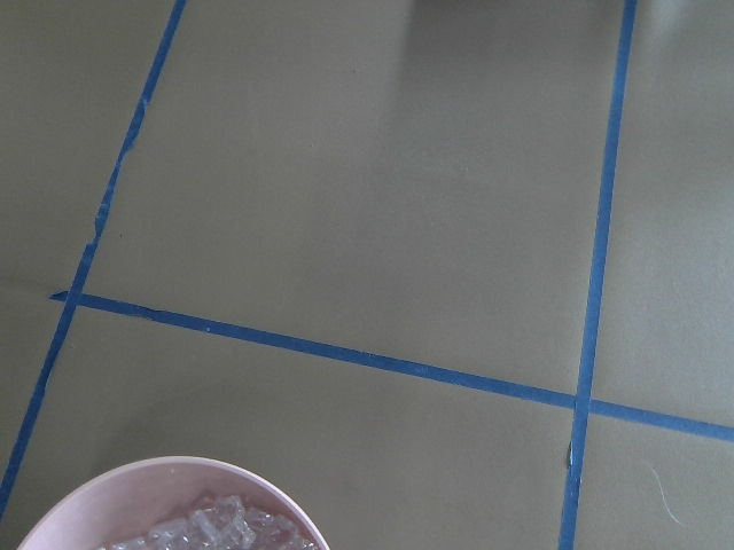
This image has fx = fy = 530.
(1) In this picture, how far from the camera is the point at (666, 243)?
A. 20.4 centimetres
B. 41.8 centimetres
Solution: B
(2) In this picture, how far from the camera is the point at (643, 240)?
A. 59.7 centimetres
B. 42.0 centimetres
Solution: B
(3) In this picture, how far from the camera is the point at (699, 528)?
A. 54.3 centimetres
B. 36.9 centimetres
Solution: B
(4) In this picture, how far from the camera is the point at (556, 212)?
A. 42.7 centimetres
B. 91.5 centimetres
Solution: A
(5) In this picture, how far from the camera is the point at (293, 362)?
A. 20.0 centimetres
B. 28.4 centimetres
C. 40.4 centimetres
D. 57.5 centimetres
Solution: C
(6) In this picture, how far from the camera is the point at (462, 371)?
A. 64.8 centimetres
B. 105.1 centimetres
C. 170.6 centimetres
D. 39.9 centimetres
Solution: D
